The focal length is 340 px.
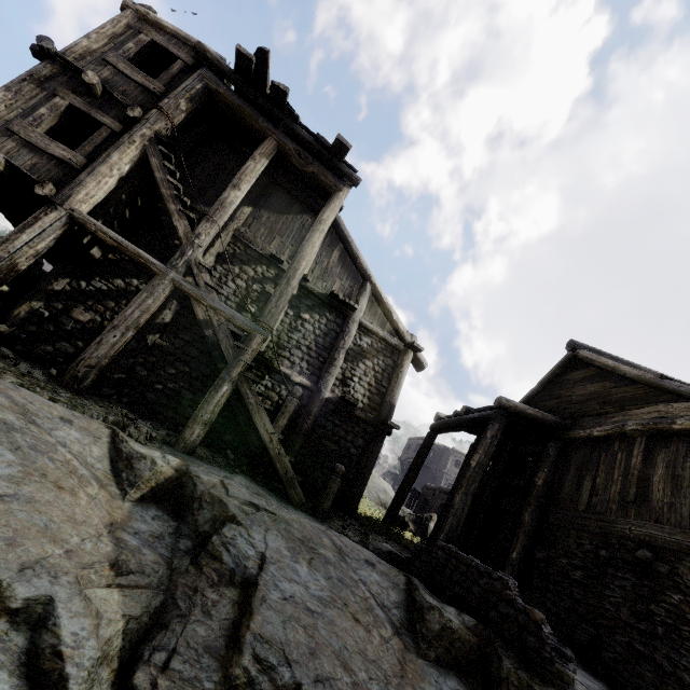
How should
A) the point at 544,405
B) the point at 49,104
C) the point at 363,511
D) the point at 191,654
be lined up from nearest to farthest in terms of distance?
1. the point at 191,654
2. the point at 49,104
3. the point at 544,405
4. the point at 363,511

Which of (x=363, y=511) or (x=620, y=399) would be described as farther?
(x=363, y=511)

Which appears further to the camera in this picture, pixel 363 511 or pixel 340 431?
pixel 363 511

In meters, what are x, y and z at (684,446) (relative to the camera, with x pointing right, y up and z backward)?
(7.18, -2.16, -7.30)

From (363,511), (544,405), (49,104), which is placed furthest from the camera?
(363,511)

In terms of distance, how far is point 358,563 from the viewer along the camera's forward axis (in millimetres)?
5816

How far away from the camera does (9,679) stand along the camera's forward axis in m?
2.83

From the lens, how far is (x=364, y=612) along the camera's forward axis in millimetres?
4949

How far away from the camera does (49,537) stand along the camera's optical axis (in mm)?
3590

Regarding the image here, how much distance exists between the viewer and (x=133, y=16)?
28.1 ft

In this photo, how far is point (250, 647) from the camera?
12.6ft

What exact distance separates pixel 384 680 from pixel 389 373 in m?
8.58

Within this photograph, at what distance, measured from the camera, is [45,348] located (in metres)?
8.23

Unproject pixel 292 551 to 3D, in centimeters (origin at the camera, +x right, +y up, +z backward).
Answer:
(-82, -323, -539)

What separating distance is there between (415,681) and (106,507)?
4576 millimetres

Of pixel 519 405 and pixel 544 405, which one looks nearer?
pixel 519 405

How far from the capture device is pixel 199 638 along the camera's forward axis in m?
3.96

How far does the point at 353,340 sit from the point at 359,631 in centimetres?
818

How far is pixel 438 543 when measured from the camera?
6984 mm

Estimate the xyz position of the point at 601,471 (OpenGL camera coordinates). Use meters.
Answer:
(6.52, -3.22, -8.78)

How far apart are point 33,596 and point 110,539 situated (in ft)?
3.79

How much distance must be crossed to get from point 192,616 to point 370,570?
9.20 feet

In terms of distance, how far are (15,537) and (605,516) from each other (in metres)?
10.5
